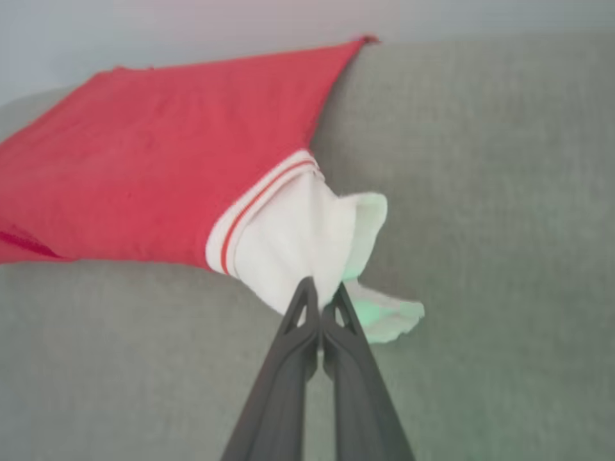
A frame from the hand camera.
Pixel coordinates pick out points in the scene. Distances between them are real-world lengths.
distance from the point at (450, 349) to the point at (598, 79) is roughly 182 mm
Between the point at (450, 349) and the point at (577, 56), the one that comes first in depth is the point at (450, 349).
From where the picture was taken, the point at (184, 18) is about 393 mm away.
